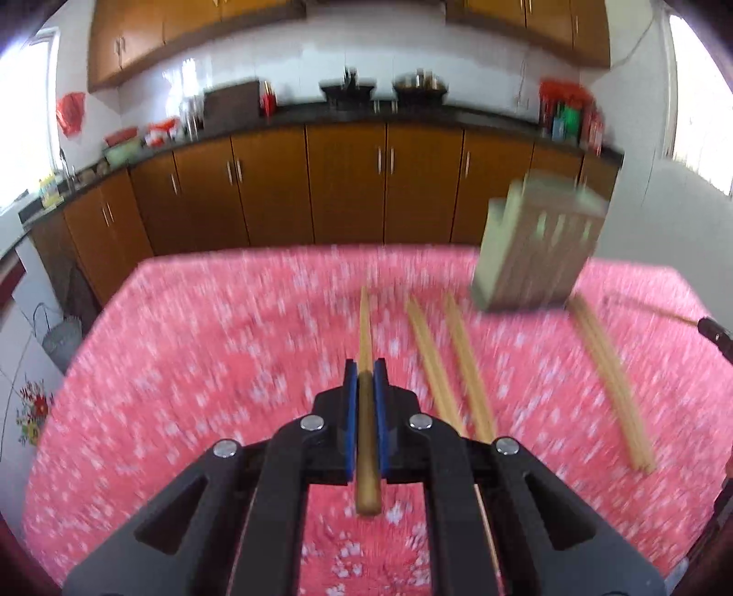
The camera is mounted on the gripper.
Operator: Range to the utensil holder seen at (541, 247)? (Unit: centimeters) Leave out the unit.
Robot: 22.5
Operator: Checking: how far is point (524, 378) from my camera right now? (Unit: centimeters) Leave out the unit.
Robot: 21.6
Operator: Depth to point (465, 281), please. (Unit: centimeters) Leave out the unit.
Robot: 32.5
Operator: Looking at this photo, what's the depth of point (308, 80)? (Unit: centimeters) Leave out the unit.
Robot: 133.8
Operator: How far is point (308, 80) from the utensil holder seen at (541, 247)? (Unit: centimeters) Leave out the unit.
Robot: 179.5
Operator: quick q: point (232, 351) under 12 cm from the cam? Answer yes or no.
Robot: no
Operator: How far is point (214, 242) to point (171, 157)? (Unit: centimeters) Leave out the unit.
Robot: 58.3
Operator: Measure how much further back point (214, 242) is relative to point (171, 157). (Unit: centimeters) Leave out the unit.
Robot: 35.8
